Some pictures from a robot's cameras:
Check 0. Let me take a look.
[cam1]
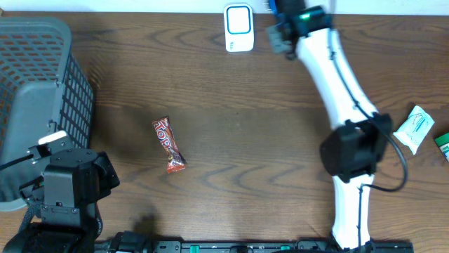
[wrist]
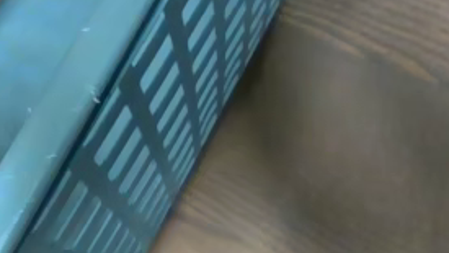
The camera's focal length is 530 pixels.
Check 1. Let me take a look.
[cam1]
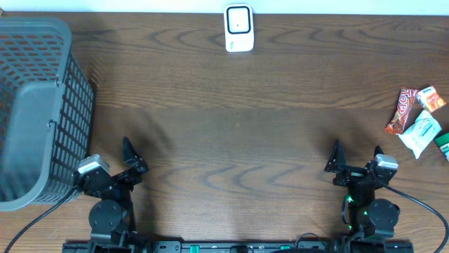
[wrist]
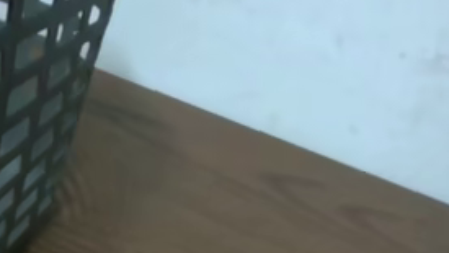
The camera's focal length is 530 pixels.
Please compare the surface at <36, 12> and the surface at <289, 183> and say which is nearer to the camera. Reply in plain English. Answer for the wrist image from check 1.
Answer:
The surface at <36, 12>, it seems.
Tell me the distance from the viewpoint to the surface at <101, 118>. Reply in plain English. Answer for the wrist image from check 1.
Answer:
The camera is 56.4 cm from the surface at <101, 118>.
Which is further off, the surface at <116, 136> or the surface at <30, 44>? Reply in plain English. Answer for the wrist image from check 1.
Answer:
That's the surface at <116, 136>.
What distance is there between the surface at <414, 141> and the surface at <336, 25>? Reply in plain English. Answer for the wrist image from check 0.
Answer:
Close to 11.7 cm.
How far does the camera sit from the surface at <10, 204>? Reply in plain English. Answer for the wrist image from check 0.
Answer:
13.2 cm from the camera.
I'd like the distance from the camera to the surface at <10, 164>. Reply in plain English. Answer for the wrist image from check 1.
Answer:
24.9 cm or so.
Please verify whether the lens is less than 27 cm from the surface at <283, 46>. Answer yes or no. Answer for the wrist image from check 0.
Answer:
no
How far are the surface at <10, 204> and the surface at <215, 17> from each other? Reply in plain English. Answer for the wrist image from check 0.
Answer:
Approximately 16.3 cm.
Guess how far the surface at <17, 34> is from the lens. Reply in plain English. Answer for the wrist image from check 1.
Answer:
That's 20.0 cm.
